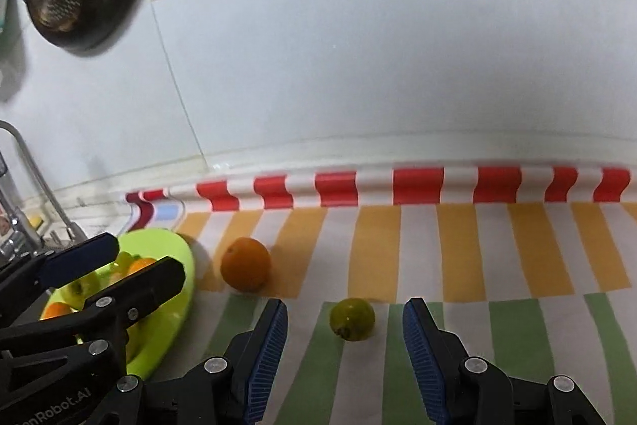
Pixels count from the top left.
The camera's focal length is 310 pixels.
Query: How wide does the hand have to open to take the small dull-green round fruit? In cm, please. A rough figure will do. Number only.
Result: 3
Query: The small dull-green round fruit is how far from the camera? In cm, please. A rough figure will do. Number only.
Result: 18
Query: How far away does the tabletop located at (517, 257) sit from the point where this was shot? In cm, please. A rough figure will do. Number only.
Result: 22
